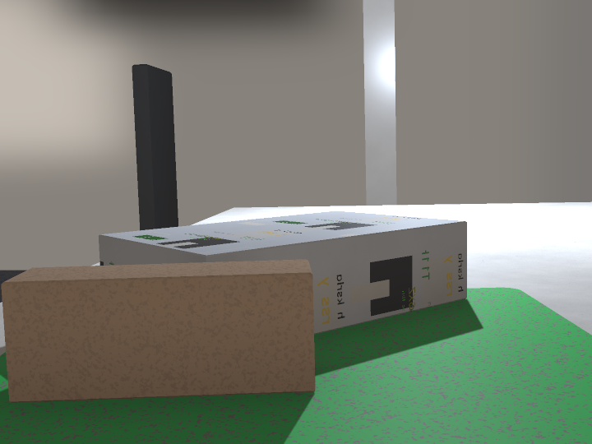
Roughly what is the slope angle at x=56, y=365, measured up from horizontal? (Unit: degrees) ~90°
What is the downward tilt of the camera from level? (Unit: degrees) ~6°
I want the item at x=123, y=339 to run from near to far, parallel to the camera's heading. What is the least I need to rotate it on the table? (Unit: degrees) ~88°
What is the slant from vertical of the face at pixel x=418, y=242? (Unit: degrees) ~0°
